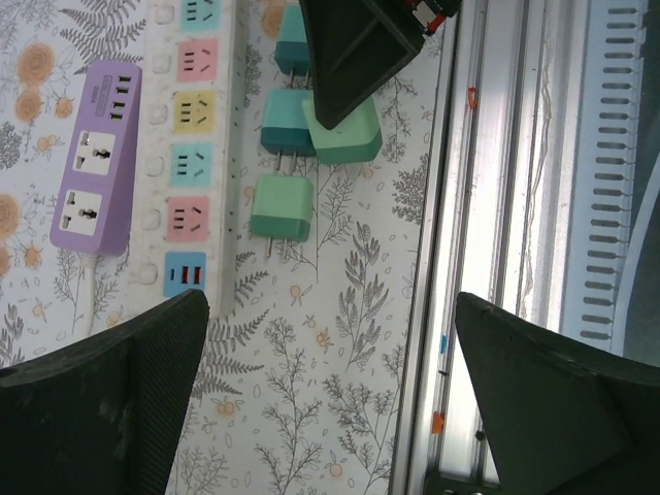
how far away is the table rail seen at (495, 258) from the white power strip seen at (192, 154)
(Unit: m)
0.239 m
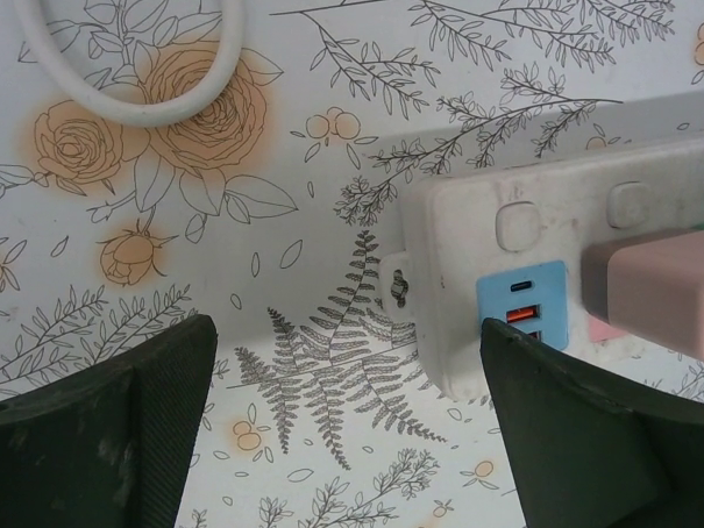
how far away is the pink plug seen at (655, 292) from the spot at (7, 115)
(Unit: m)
0.200 m
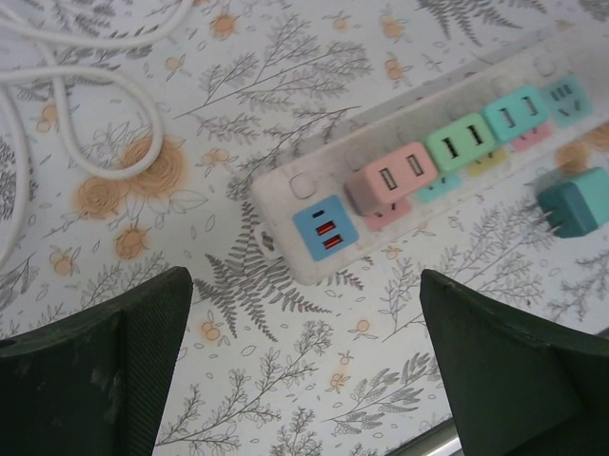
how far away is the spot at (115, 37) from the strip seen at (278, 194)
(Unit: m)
0.170 m
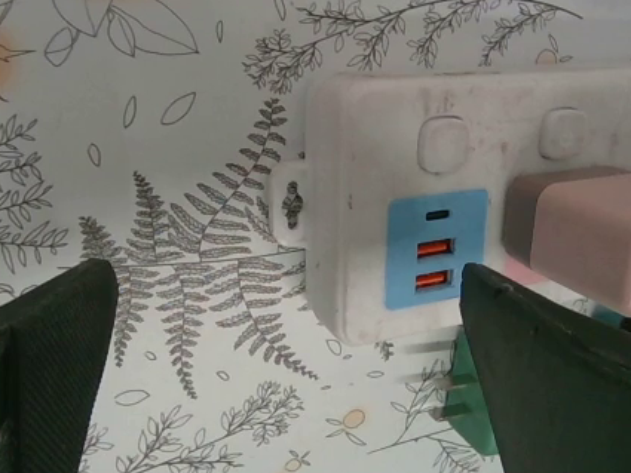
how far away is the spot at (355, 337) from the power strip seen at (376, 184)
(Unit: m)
0.046 m
